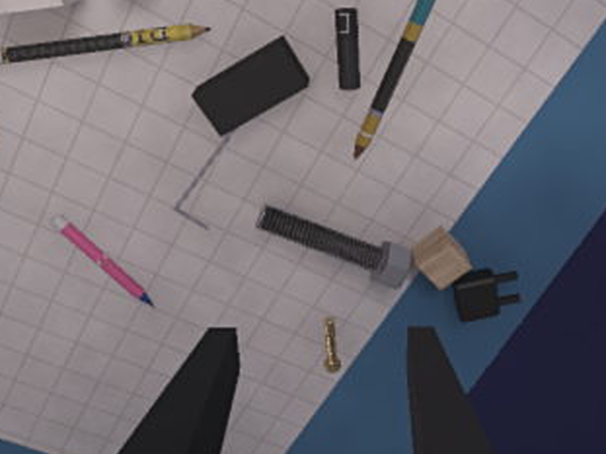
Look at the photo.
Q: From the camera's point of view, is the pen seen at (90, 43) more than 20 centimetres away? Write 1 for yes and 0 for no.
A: 1
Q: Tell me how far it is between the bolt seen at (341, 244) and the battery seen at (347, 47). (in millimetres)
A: 138 millimetres
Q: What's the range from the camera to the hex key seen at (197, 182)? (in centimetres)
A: Estimated at 44.0 centimetres.
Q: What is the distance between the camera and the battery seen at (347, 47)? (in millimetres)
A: About 379 millimetres from the camera.
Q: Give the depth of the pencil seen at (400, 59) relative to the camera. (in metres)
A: Roughly 0.385 metres.
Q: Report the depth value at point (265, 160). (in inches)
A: Somewhere near 17.1 inches.
